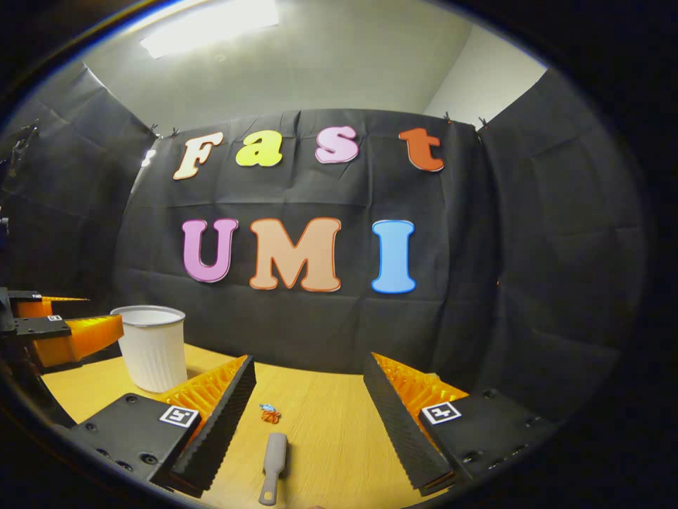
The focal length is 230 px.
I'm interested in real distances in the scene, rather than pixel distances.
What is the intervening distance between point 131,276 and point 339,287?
105.4cm

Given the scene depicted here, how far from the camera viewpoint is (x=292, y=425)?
15.44 inches

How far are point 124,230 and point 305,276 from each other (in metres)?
1.090

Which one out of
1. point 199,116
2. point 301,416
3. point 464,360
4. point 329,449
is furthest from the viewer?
point 199,116

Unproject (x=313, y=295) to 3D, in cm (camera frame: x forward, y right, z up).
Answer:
(83.2, -9.1, -16.8)

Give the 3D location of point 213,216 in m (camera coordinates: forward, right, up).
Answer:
(0.917, -0.546, 0.206)

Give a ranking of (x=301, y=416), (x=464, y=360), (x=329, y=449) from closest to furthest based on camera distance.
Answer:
(x=329, y=449), (x=301, y=416), (x=464, y=360)

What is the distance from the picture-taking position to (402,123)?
0.984 m

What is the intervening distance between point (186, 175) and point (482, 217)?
4.646ft

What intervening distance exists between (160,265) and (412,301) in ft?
3.658

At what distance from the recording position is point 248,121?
1028 millimetres

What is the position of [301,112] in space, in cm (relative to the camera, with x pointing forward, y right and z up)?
(102.6, -16.2, 87.8)

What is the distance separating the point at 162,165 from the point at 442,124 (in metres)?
1.580

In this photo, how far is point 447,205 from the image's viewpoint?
88.9 cm

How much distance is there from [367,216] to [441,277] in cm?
38.5

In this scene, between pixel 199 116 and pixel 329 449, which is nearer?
pixel 329 449

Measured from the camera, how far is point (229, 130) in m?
1.022

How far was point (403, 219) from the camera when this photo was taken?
88.5cm

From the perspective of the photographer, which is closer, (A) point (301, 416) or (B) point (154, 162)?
(A) point (301, 416)

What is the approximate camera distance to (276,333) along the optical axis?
0.806 metres

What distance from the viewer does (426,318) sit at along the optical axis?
788 millimetres

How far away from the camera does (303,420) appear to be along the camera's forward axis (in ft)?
1.364

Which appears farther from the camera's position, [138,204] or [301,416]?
[138,204]
